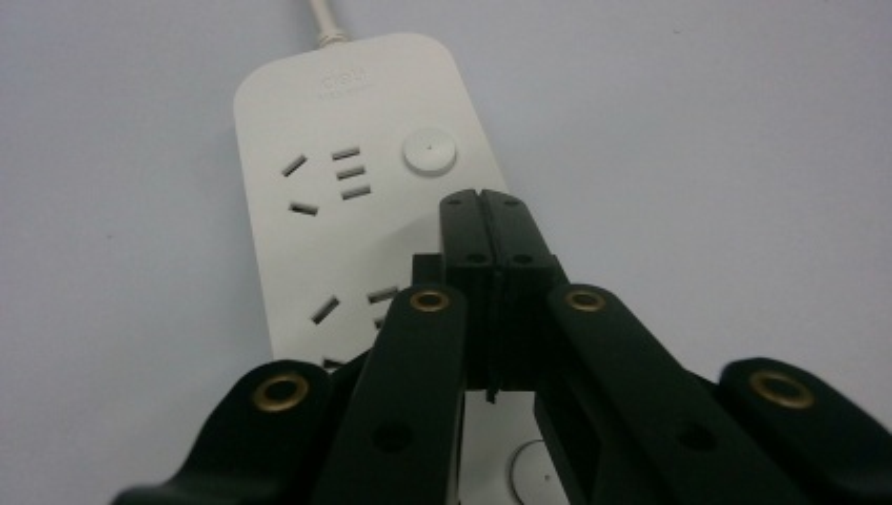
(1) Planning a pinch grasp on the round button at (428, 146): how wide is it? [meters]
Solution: 0.014 meters
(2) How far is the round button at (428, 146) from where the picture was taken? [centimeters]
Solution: 12.3 centimeters
